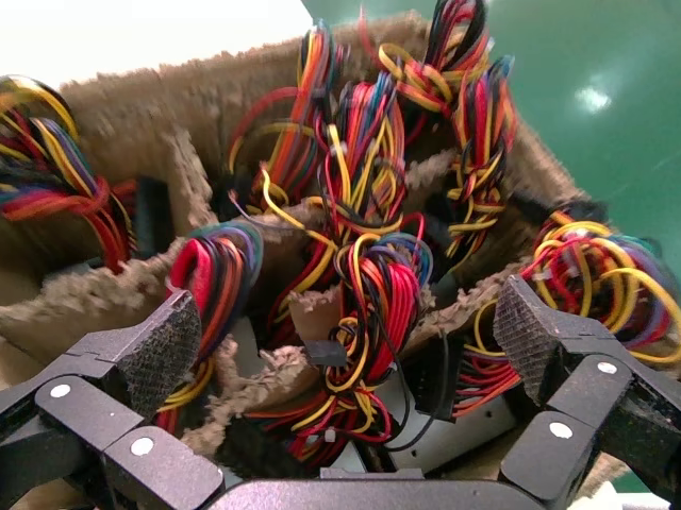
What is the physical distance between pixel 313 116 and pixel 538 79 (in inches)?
64.58

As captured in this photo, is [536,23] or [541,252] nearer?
[541,252]

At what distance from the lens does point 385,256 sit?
0.637 ft

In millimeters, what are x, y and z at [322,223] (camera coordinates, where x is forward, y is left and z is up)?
(247, 10, 17)

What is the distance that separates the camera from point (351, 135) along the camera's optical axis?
21.4 centimetres

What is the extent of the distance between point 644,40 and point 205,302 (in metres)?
2.139

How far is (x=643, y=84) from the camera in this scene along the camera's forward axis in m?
1.667

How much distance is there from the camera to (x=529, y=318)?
128 millimetres

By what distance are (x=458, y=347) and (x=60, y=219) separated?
0.244 m

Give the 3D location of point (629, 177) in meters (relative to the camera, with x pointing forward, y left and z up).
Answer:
(1.469, -0.883, 0.236)

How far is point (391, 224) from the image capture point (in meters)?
0.231

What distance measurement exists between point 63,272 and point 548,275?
0.948ft

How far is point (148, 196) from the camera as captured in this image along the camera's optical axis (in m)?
0.275

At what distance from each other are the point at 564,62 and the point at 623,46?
0.862 ft

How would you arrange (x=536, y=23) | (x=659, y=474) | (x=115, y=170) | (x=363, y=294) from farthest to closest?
(x=536, y=23) → (x=115, y=170) → (x=363, y=294) → (x=659, y=474)

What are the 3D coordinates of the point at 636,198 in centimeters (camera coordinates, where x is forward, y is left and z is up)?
(143.3, -88.3, 17.0)

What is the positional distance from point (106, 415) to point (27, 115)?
183 mm

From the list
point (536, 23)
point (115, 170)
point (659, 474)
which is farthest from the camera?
point (536, 23)

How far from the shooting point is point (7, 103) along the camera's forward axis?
19.2 cm

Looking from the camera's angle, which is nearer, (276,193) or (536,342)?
(536,342)

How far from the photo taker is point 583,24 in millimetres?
1782

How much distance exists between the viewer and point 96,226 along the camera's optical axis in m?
0.238

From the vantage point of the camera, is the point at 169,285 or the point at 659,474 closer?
the point at 659,474
